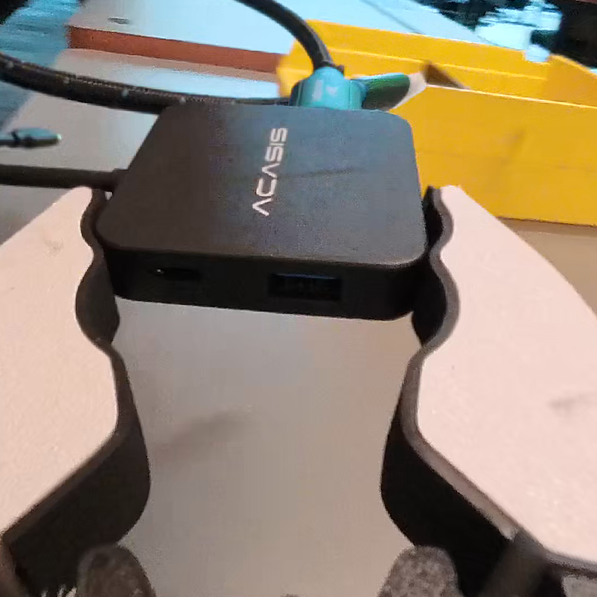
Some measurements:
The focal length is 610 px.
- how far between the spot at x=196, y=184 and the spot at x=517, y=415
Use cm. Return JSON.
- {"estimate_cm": 7.1}
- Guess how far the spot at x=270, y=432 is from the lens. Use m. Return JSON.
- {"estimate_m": 0.268}
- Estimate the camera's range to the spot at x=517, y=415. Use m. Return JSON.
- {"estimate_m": 0.079}
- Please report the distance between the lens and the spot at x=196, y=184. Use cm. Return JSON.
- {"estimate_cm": 11.8}
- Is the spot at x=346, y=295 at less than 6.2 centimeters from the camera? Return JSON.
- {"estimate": false}
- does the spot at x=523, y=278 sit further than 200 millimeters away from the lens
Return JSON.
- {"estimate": false}
